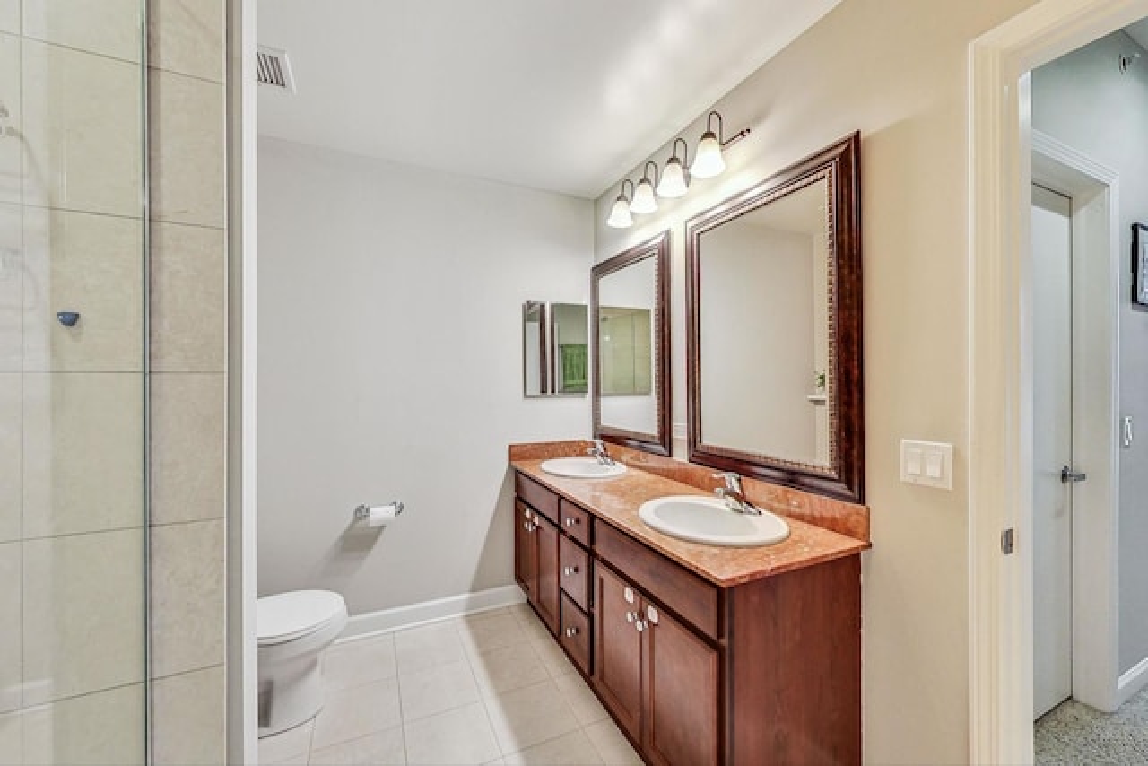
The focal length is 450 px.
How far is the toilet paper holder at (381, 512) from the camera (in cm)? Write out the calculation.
Opposite edges: (353, 515), (403, 510)
Physical size ≈ 25.9 cm
Size in pixels = √((403 − 353)² + (515 − 510)²) = 50 px
Distance from the camera = focal length × physical size / size in pixels = 450 × 25.9 / 50 = 233.1 cm
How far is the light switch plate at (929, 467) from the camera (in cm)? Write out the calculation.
Opposite edges: (900, 464), (953, 464)
Physical size ≈ 14.1 cm
Size in pixels = 953 − 900 = 53 px
Distance from the camera = focal length × physical size / size in pixels = 450 × 14.1 / 53 = 119.7 cm
